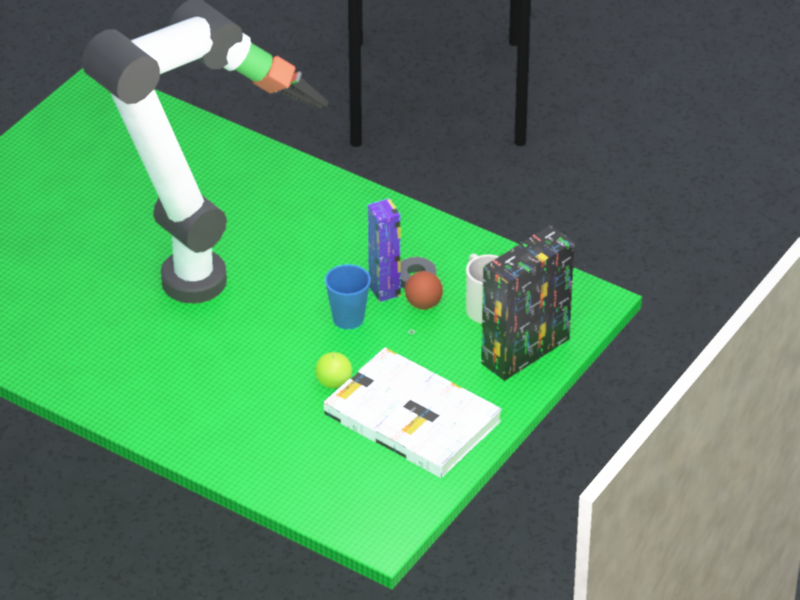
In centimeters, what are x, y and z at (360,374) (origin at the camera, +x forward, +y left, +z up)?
(489.7, 6.6, -12.5)

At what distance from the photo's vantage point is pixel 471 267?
5017 mm

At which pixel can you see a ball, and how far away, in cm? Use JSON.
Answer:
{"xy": [423, 290], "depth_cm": 500.9}

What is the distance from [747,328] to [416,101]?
8.150 feet

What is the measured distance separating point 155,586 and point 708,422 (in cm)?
161.1

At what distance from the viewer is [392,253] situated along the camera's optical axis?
500.5 centimetres

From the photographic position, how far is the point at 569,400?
20.122 feet

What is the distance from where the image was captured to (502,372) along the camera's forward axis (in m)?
4.913

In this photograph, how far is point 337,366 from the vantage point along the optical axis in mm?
4875

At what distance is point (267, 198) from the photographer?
17.309 feet

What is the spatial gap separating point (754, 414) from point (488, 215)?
1.949 metres

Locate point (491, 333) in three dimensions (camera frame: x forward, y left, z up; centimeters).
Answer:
(488.2, -15.3, -5.6)

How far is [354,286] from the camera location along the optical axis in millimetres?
5026

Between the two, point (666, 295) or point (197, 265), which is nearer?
point (197, 265)

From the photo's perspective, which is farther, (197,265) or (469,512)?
(469,512)

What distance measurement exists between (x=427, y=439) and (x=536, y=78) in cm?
230.3

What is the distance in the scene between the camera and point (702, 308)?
6.343 metres

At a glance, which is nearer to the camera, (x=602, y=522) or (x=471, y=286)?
(x=602, y=522)
